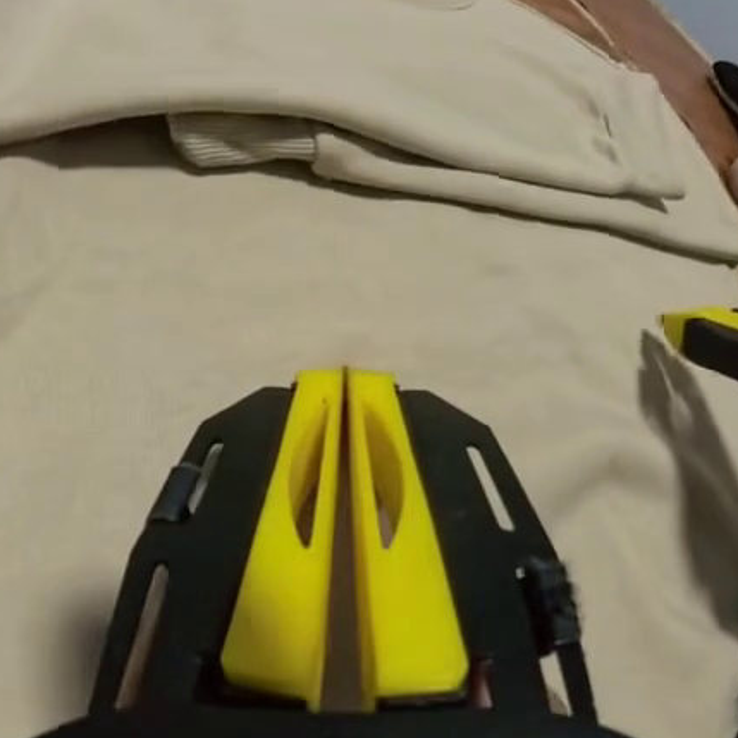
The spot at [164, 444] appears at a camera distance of 145mm.
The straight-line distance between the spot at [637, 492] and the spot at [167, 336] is 224mm.
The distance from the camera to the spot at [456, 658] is 62mm.
